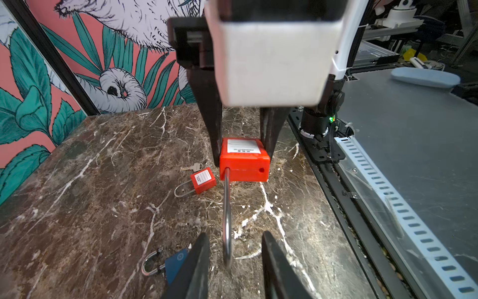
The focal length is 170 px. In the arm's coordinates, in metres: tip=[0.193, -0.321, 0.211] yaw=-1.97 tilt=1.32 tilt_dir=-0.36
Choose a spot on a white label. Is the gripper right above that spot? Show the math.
White label: pixel (238, 145)
Spot straight below the gripper: (232, 241)
Gap right in the image ≈ 0.006 m
Gap up in the image ≈ 0.069 m
Image right, in the arm's axes = (cos(yaw), sin(yaw)) = (cos(-1.97), sin(-1.97)) = (-0.389, -0.921)
Image up, in the arm's axes = (-sin(yaw), cos(yaw)) = (0.921, -0.389)
Move = gap right × image right + gap up × image up = 0.006 × (-0.389, -0.921) + 0.069 × (0.921, -0.389) = (0.061, -0.032) m
Target = tip + move = (0.193, -0.321) + (0.061, -0.032) = (0.254, -0.353) m
Length of the move = √(0.061² + (-0.032)²) = 0.069 m
Lined up (within 0.02 m)? 0.069 ≥ 0.02, so no
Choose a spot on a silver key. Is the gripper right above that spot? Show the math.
Silver key: pixel (196, 167)
Spot straight below the gripper: (232, 241)
Gap right in the image ≈ -0.111 m
Gap up in the image ≈ 0.231 m
Image right, in the arm's axes = (cos(yaw), sin(yaw)) = (cos(-1.97), sin(-1.97)) = (-0.389, -0.921)
Image up, in the arm's axes = (-sin(yaw), cos(yaw)) = (0.921, -0.389)
Move = gap right × image right + gap up × image up = -0.111 × (-0.389, -0.921) + 0.231 × (0.921, -0.389) = (0.256, 0.012) m
Target = tip + move = (0.193, -0.321) + (0.256, 0.012) = (0.449, -0.309) m
Length of the move = √(0.256² + 0.012²) = 0.256 m
Lined up (within 0.02 m)? 0.256 ≥ 0.02, so no
